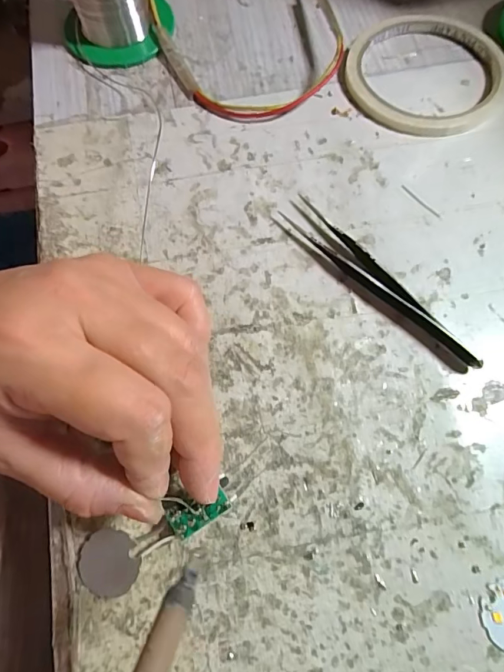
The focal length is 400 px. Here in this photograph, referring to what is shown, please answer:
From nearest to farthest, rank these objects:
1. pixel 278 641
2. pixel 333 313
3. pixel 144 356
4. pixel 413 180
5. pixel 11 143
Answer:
pixel 144 356, pixel 278 641, pixel 333 313, pixel 413 180, pixel 11 143

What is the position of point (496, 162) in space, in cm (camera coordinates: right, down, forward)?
(13.4, -9.5, 21.9)

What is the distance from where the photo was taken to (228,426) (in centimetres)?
17.5

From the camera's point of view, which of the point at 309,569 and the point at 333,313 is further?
the point at 333,313

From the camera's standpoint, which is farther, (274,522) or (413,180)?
(413,180)

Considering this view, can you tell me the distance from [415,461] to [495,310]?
84mm

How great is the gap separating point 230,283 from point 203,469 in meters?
0.094

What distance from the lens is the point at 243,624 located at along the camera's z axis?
15.2cm

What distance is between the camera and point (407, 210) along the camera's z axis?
0.686 ft

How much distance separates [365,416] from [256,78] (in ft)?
0.680

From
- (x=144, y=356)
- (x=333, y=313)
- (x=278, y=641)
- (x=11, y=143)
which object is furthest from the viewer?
(x=11, y=143)

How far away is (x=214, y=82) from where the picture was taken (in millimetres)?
241

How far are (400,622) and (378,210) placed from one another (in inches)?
7.28

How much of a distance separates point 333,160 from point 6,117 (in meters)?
0.568

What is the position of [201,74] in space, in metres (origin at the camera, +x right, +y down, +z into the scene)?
(-0.031, -0.159, 0.242)

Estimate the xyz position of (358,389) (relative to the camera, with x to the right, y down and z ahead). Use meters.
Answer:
(0.048, 0.024, 0.180)

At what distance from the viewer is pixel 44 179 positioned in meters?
0.217

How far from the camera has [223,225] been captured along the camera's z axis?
0.207 m

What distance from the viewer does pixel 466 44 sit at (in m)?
0.245

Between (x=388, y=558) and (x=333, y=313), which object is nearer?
(x=388, y=558)

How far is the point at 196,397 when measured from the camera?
12.8cm

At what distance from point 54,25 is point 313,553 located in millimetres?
340

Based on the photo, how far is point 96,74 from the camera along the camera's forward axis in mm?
242
